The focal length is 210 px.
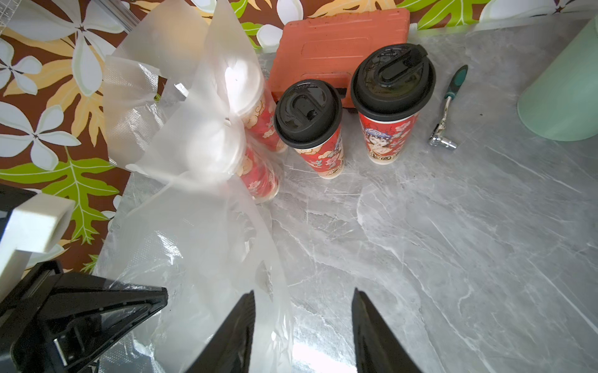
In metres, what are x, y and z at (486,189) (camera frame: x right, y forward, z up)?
(0.294, 0.327, -0.005)

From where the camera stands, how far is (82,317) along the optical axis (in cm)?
16.2

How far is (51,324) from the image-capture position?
0.150m

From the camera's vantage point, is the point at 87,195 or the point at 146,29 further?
the point at 87,195

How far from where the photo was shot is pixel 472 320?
0.956 ft

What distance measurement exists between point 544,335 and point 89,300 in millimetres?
500

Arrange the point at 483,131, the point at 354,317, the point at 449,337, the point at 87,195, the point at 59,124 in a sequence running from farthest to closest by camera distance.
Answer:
the point at 87,195
the point at 59,124
the point at 483,131
the point at 449,337
the point at 354,317

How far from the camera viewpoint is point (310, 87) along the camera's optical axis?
25.9cm

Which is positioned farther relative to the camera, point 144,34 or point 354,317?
point 144,34

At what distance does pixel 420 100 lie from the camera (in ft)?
0.739

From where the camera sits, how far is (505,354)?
27.2cm

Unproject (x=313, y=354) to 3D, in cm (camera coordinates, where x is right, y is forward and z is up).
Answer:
(2.6, 34.1, -25.6)

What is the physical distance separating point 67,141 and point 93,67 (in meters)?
0.194

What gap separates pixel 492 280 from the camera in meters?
0.296

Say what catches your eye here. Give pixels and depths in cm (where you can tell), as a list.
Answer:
- small ratchet wrench (449,106): 37.7 cm
- grey marble table (453,242): 32.2 cm
- clear plastic bag (168,64)
- orange case (340,41): 42.3 cm

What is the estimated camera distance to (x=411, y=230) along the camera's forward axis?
34.4 centimetres

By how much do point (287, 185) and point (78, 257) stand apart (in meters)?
0.617
